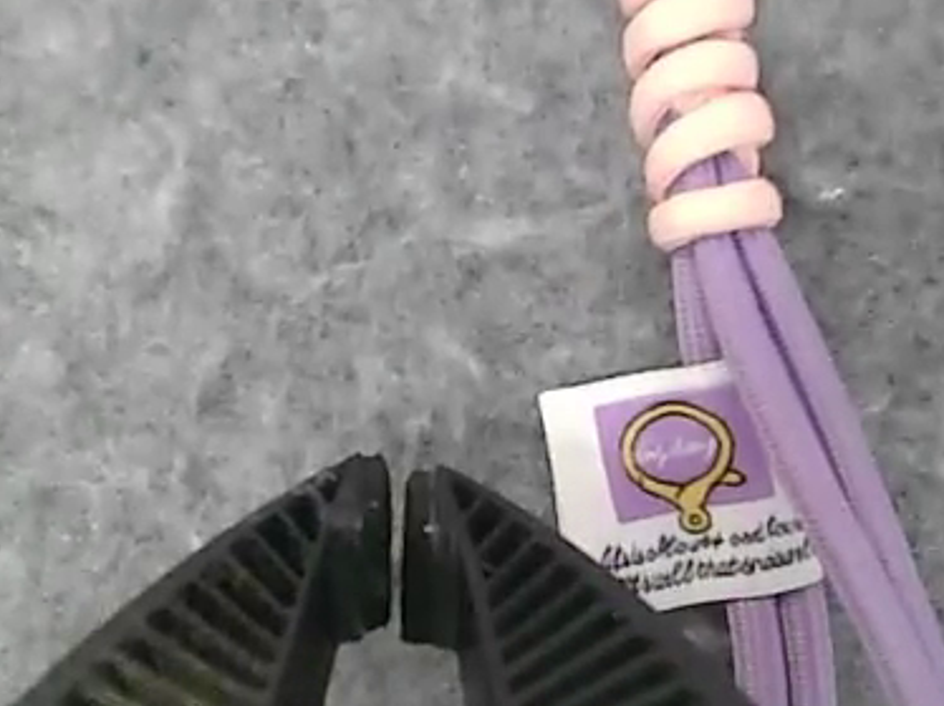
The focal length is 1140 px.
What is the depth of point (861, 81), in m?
0.150
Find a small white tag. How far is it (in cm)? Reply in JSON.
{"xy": [670, 497], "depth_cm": 13.6}
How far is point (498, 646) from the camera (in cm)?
9.8
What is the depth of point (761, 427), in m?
0.132
